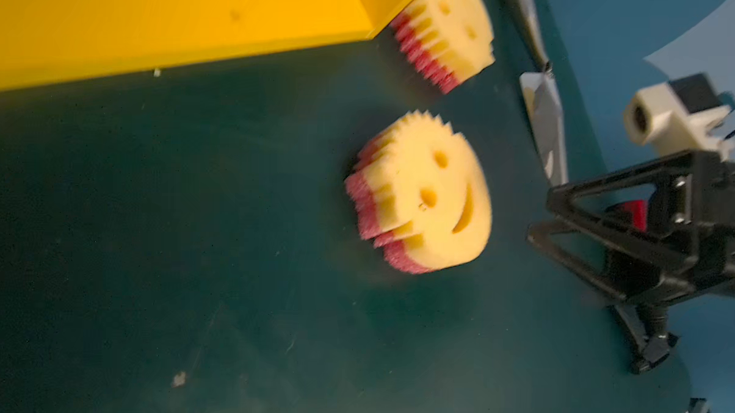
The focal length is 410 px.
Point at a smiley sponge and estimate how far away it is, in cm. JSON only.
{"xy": [415, 186], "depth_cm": 25.4}
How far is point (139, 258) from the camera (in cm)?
18.4
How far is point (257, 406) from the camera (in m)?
0.200
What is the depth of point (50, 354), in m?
0.157
